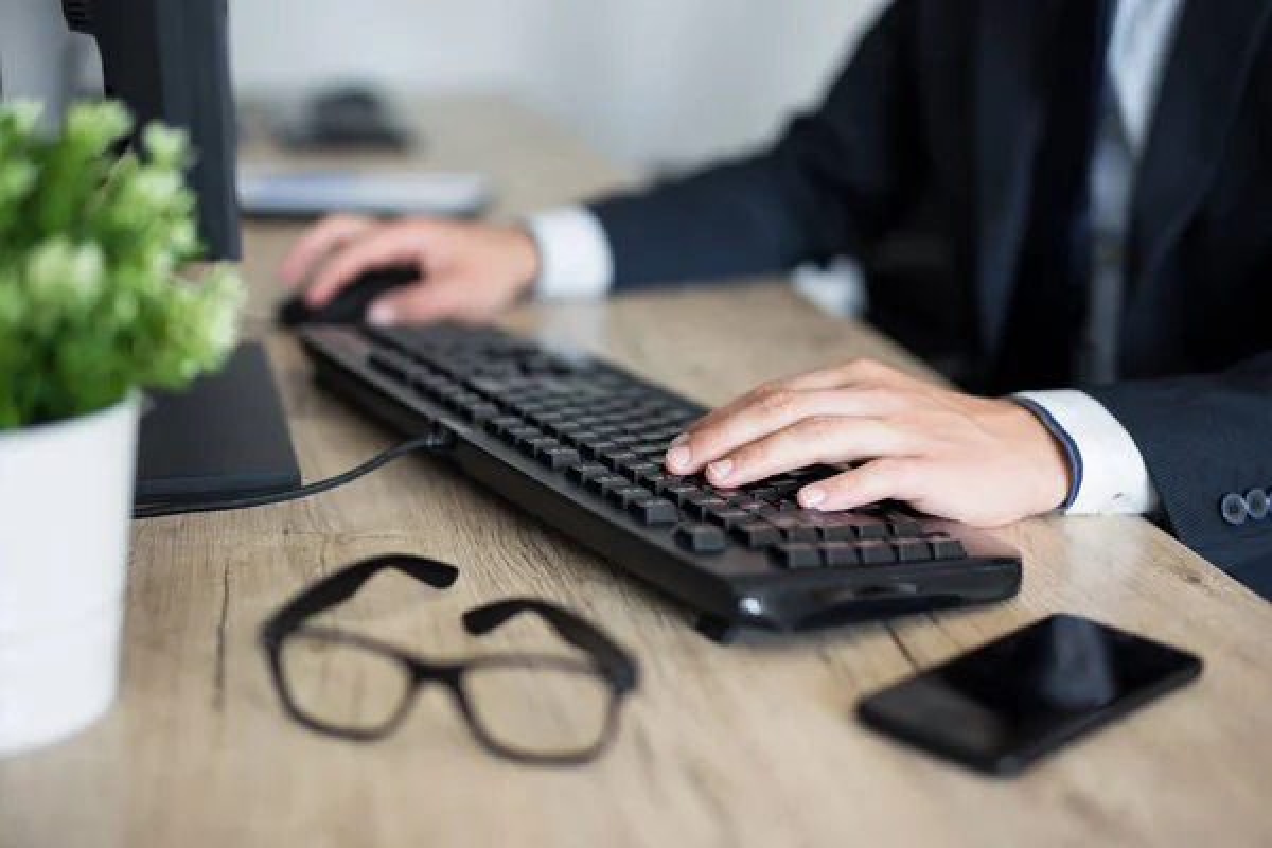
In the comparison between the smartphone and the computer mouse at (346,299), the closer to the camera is the smartphone.
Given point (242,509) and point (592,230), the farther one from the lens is point (592,230).
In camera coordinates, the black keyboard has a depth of 110.9 centimetres.
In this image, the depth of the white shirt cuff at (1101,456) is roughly 121.2 centimetres.
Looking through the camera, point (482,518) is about 118.5 centimetres away.
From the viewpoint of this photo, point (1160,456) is 123.2 centimetres away.
